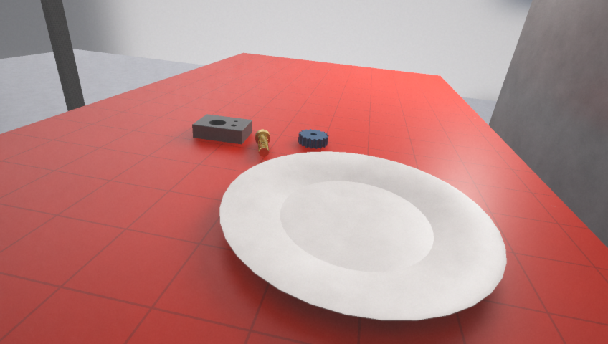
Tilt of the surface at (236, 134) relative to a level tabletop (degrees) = 89
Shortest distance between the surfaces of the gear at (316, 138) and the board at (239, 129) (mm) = 65
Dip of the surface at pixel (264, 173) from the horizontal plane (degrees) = 11
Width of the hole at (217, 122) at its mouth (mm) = 21
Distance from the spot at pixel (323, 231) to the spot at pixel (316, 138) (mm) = 178
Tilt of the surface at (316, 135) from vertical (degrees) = 87
